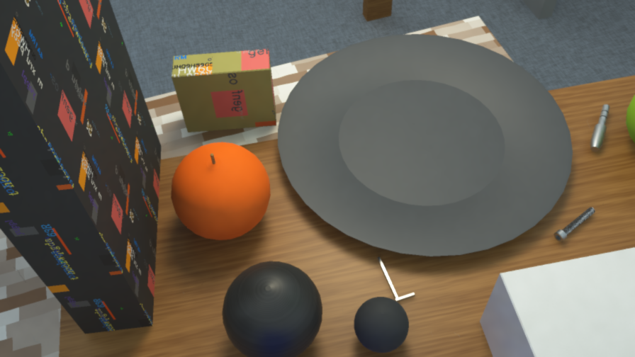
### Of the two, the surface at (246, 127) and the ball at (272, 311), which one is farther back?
the surface at (246, 127)

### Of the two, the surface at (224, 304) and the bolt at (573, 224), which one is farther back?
the bolt at (573, 224)

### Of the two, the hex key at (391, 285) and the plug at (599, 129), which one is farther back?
the plug

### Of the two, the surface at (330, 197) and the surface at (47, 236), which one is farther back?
the surface at (330, 197)

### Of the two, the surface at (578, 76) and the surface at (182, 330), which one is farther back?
the surface at (578, 76)

